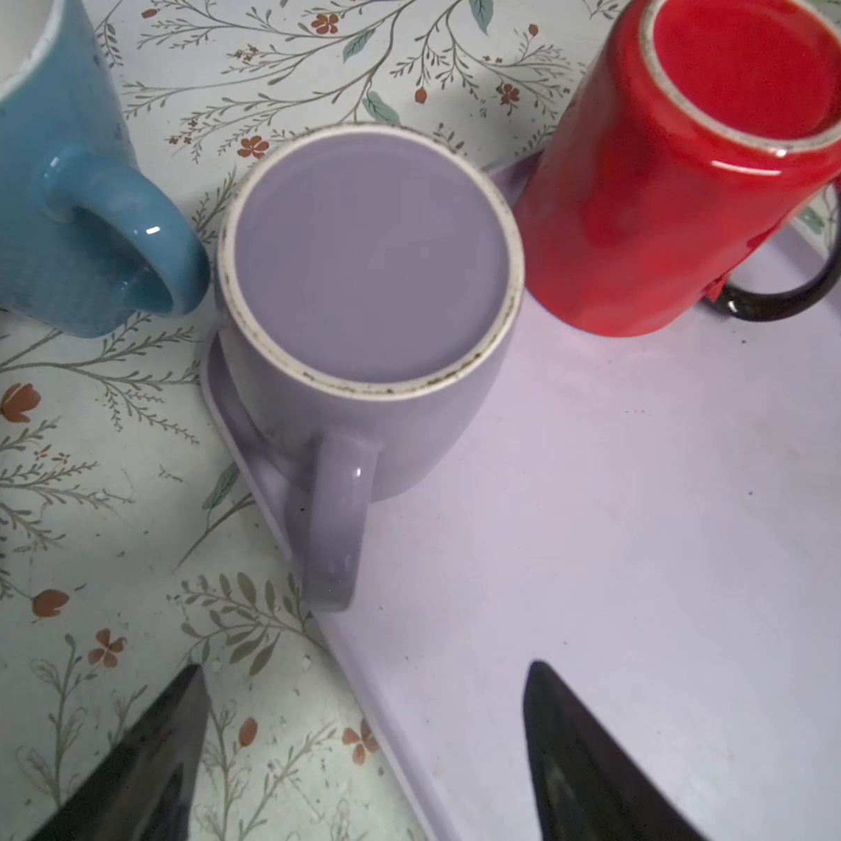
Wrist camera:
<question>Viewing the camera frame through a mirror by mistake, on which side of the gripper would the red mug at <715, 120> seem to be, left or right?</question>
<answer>left</answer>
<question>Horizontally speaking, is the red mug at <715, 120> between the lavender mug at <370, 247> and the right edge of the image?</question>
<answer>yes</answer>
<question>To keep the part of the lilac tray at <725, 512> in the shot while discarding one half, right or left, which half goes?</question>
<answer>left</answer>
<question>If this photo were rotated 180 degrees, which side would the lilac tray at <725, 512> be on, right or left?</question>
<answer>left</answer>
